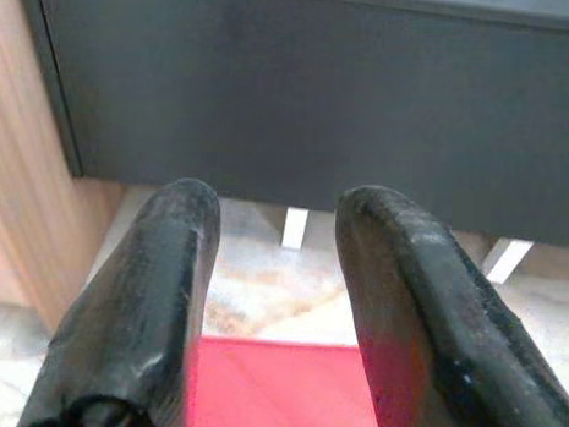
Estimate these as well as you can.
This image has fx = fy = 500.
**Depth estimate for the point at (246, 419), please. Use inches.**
That's 13.4 in.

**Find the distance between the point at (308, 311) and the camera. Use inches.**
About 36.5 in from the camera.

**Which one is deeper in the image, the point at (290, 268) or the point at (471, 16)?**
Farther: the point at (290, 268)

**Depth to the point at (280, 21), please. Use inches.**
I'd say 22.0 in.

